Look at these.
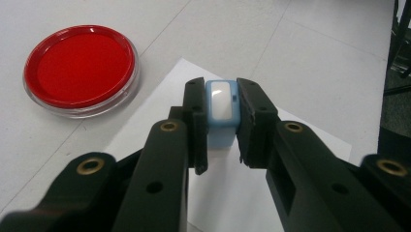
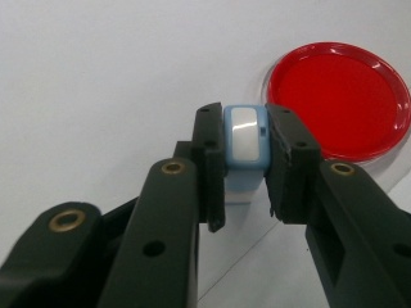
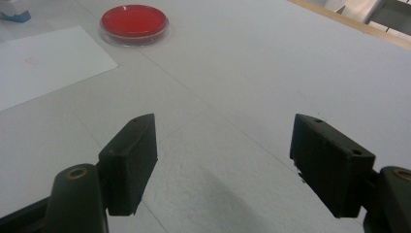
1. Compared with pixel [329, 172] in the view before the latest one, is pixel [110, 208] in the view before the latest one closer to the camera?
nope
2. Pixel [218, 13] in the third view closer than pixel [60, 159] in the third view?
nope
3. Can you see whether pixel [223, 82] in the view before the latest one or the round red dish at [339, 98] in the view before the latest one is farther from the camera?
My answer is pixel [223, 82] in the view before the latest one.
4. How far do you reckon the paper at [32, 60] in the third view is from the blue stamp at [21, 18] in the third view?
Just about 0.086m.
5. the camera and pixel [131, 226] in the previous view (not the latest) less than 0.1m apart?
yep
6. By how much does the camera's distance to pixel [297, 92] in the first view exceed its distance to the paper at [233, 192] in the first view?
Around 0.039m deeper.
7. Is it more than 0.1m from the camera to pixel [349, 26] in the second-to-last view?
yep
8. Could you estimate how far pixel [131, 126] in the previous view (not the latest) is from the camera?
Estimated at 0.162m.
